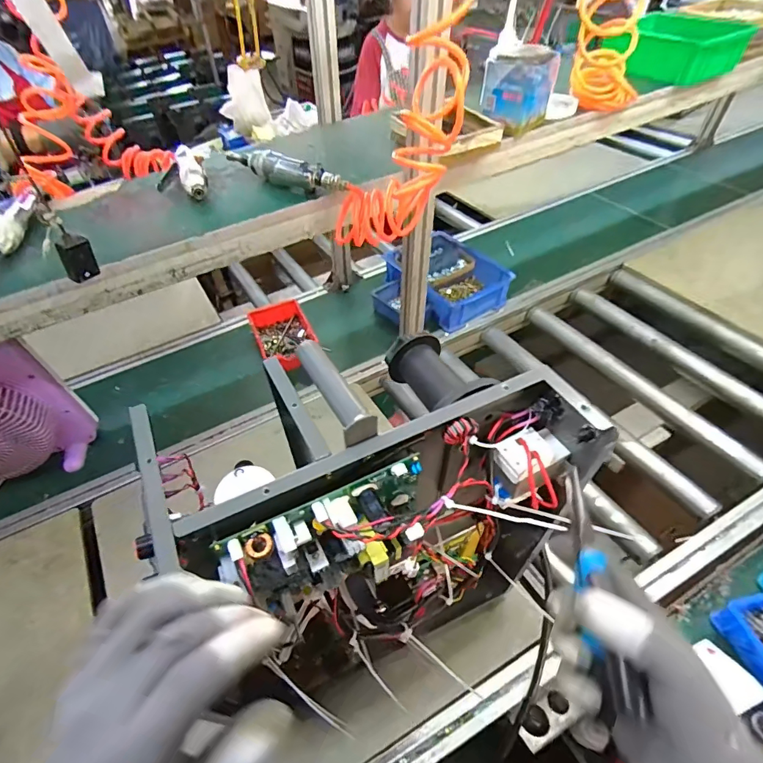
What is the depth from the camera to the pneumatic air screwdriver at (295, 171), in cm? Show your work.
Edge pixels: (225, 151), (344, 190)
Real size parallel to the image plane ≈ 21.0 cm
Apparent size = sqrt((344 - 225)^2 + (190 - 151)^2) = 125 px
Focal length ≈ 430 px
Distance from the camera = focal length * real size / apparent size = 430 * 21.0 / 125 = 72.2 cm
